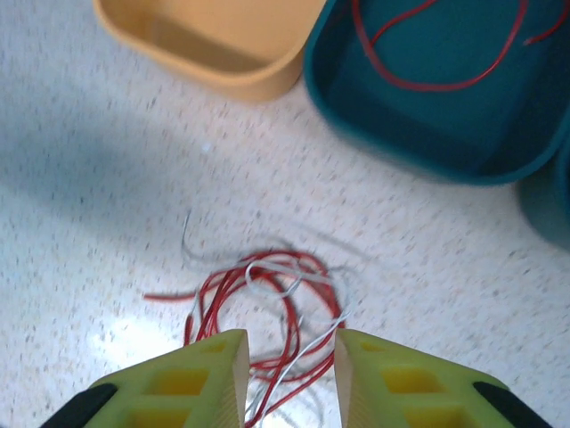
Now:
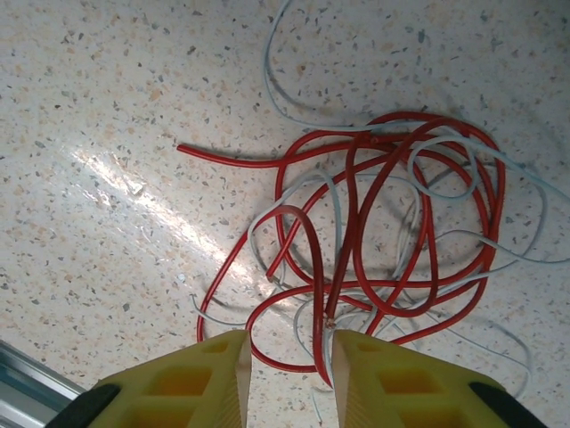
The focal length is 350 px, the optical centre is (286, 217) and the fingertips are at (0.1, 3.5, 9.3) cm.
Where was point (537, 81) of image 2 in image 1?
[328, 221]
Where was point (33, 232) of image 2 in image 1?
[66, 365]
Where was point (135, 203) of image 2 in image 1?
[124, 334]
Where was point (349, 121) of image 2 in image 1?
[233, 263]
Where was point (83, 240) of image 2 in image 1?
[94, 364]
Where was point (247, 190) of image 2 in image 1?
[184, 314]
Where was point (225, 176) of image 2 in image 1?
[171, 308]
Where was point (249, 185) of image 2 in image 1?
[185, 311]
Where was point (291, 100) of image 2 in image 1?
[199, 260]
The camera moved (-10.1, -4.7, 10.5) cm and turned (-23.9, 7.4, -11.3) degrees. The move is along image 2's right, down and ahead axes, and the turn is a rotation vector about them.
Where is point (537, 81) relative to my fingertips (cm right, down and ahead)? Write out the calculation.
In image 1: (328, 221)
Lens distortion: small
Without the rotation = (328, 221) rotated by (23.9, -7.4, 11.3) degrees = (297, 73)
Disparity in x = 297 - 537 = -240 px
Pixels from centre = 297 - 286 = 11 px
Depth = (focal length × move right - pixels from centre × move ahead) / disparity = (350 × (-10.1) - 11 × 10.5) / (-240) = (-3535 - 115.5) / (-240) = -3650.5 / (-240) = 15.2 cm
Right of the camera ≈ 11.1 cm
Down from the camera ≈ -6.0 cm
Offset = (right, down, depth) - fingertips = (11.1, -6.0, 15.2) - (0.1, 3.5, 9.3) = (11.0, -9.5, 5.9) cm
Between the fingers? no
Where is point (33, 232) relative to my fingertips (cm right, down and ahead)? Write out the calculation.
In image 1: (66, 365)
Lens distortion: small
Without the rotation = (66, 365) rotated by (23.9, -7.4, 11.3) degrees = (1, 167)
Disparity in y = 167 - 232 = -65 px
Pixels from centre = 167 - 217 = -50 px
Depth = (focal length × move down - pixels from centre × move ahead) / disparity = (350 × (-4.7) - (-50) × 10.5) / (-65) = (-1645 - (-525)) / (-65) = -1120 / (-65) = 17.2 cm
Right of the camera ≈ -12.6 cm
Down from the camera ≈ 0.7 cm
Offset = (right, down, depth) - fingertips = (-12.6, 0.7, 17.2) - (0.1, 3.5, 9.3) = (-12.7, -2.8, 7.9) cm
Between the fingers? no
